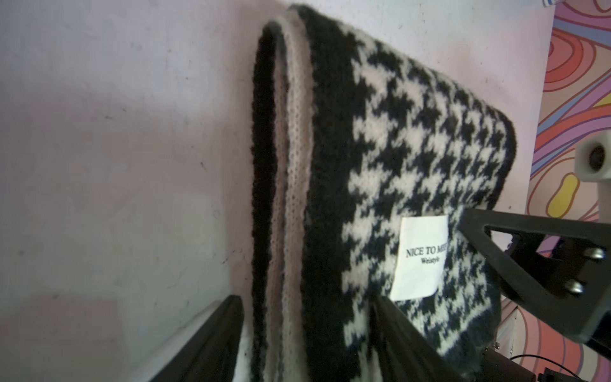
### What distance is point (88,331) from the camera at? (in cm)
7.6cm

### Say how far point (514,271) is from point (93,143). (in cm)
24.0cm

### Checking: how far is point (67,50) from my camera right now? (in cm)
6.6cm

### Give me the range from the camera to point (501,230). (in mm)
162mm

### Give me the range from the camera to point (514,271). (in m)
0.149m

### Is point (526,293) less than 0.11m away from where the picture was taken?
no

